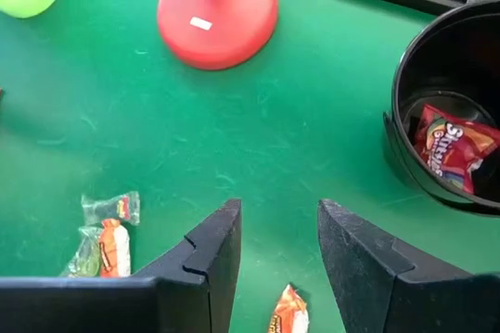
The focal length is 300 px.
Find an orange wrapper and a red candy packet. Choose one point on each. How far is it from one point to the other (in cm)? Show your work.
Orange wrapper: at (289, 320), depth ≈ 27.9 cm
Red candy packet: at (456, 142), depth ≈ 27.6 cm
Gap across the image ≈ 22.6 cm
Depth gap = 27.9 − 27.6 = 0.3 cm
Total distance = √(gap across the image² + depth gap²) = √(22.6² + 0.3²) = 22.6 cm
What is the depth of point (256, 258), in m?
0.314
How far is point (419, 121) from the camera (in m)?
0.291
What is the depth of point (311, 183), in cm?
31.8
